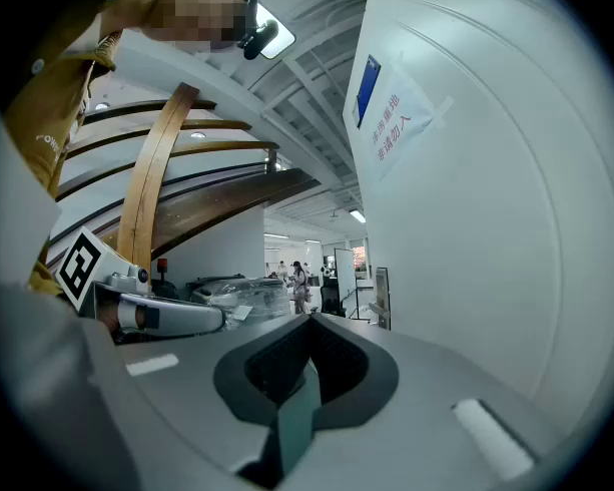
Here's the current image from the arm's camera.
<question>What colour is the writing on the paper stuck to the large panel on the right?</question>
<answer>The writing is red.</answer>
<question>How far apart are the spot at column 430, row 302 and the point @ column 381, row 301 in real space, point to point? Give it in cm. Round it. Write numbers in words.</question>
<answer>Twenty-four centimetres.</answer>
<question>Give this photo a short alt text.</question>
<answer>Gripper's fisheye view of a busy workspace</answer>
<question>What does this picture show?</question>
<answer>A fisheye view past a dark gripper shows a bright indoor workspace with a large white panel on the right, wooden beams on the left and people in the background.</answer>
